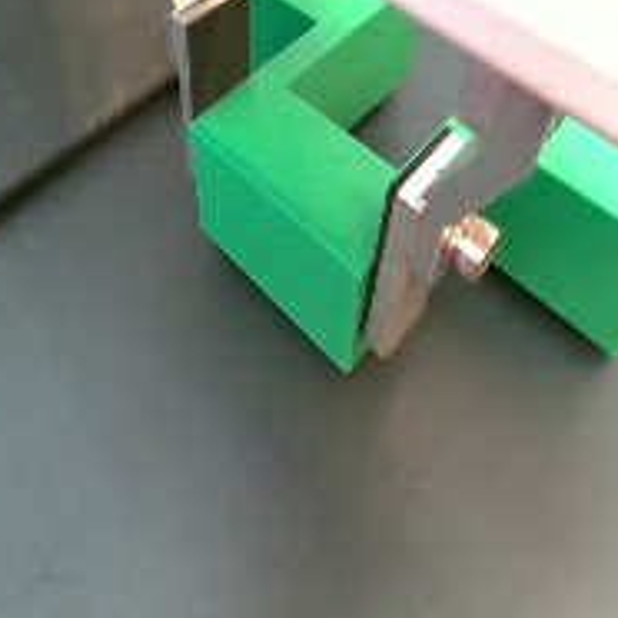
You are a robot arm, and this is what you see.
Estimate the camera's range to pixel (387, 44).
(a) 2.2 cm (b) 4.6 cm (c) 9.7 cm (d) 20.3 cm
(d)
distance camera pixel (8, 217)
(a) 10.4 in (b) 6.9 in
(b)
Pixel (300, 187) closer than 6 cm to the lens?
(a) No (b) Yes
(a)
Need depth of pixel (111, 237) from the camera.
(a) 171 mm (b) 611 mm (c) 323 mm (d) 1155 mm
(a)
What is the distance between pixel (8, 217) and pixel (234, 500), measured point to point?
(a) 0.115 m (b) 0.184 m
(a)
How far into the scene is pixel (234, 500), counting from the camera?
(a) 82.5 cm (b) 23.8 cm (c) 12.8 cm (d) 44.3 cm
(c)
